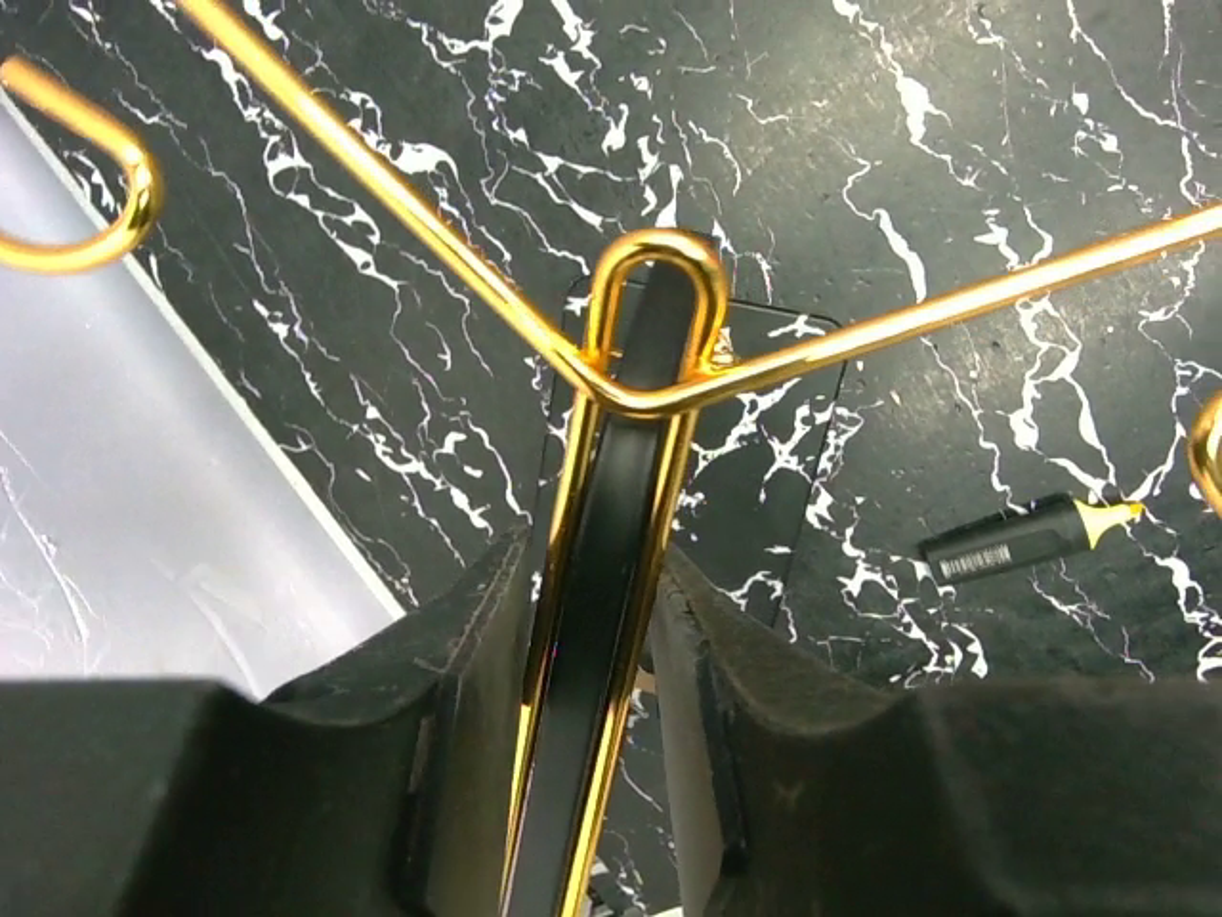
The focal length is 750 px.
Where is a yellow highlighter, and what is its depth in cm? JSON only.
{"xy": [1033, 533], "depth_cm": 36.7}
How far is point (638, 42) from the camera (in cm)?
34.8
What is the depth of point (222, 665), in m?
0.388
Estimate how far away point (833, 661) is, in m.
0.421
